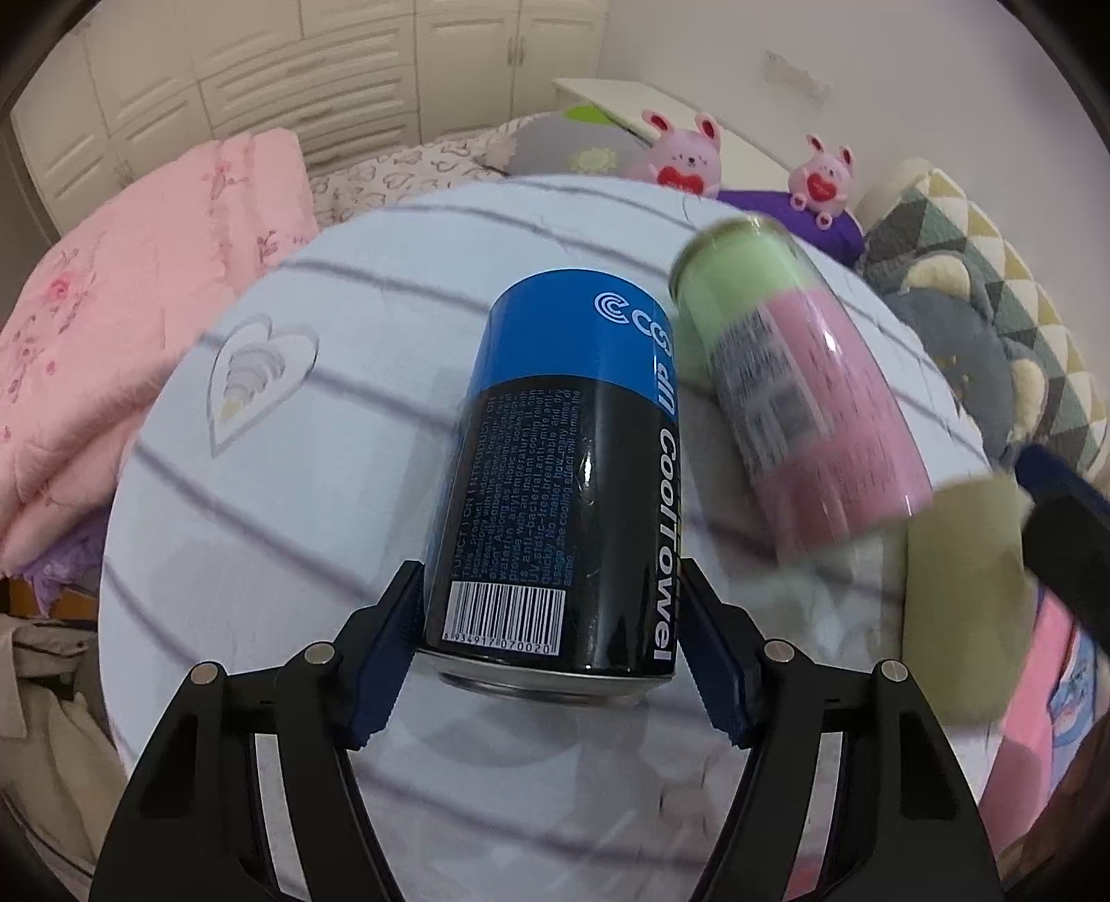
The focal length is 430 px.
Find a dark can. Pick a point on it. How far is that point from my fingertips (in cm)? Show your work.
Where the fingertips would meet: pixel (544, 568), depth ≈ 13.1 cm
Dark can: pixel (553, 568), depth ≈ 7.7 cm
Forward = object depth - fingertip depth = 7.7 - 13.1 = -5.4 cm
Right of the fingertips ≈ 0.2 cm
Down from the fingertips ≈ -1.4 cm
Total distance = sqrt(forward^2 + right^2 + down^2) = sqrt((-5.4)^2 + 0.2^2 + (-1.4)^2) = 5.6 cm
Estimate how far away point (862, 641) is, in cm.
13.2
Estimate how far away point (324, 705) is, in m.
0.057
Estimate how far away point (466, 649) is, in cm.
7.3
